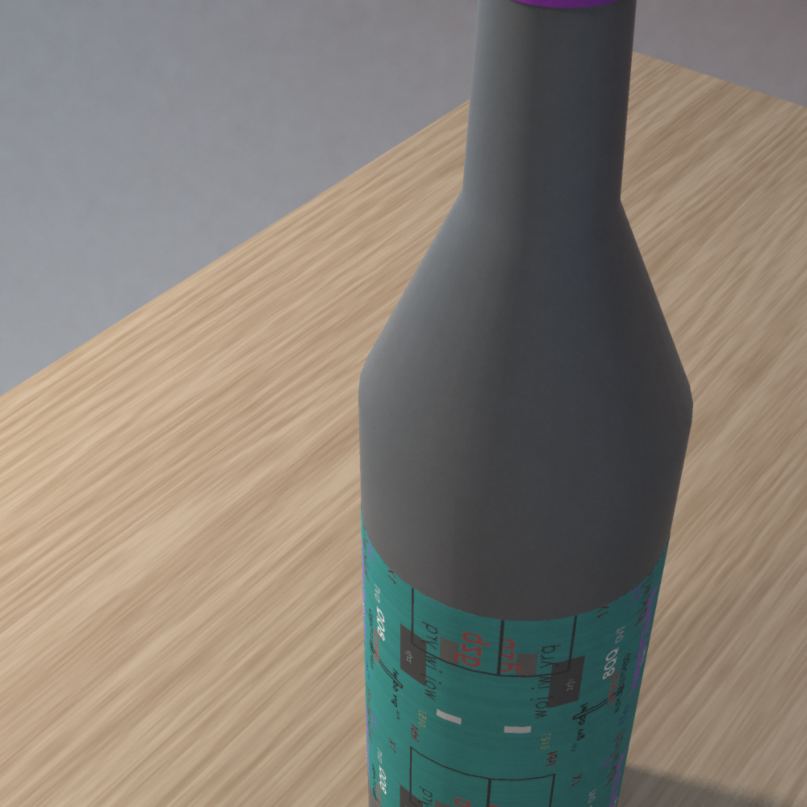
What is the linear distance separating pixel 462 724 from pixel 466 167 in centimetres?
14.1

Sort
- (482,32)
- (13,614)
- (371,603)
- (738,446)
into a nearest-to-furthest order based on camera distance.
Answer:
(482,32) < (371,603) < (13,614) < (738,446)

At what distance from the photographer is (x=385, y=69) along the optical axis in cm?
285.7

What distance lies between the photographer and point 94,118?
269.0cm

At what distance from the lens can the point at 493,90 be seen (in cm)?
24.2

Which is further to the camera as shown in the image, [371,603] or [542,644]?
[371,603]

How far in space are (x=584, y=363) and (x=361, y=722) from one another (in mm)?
229

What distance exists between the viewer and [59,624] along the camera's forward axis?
487mm

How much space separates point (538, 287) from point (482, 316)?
0.01 metres

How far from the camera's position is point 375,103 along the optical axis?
2741mm

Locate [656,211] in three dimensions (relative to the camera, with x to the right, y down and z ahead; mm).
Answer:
(135, -102, 701)

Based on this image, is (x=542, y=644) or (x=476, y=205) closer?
(x=476, y=205)

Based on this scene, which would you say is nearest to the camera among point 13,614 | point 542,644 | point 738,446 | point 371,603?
point 542,644

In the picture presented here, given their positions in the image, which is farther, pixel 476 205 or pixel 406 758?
pixel 406 758

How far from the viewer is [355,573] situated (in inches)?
19.93

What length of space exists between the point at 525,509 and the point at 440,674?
0.207 feet

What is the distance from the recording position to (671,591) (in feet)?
1.64

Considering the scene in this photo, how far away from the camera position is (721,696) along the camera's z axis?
0.46m

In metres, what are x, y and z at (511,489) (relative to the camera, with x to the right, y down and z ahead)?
(0.022, 0.018, 0.271)

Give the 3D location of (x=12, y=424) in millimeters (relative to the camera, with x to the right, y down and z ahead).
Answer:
(-169, 9, 570)

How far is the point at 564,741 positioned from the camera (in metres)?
0.33

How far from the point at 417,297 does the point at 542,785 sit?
0.14 meters

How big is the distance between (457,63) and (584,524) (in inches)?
106.91
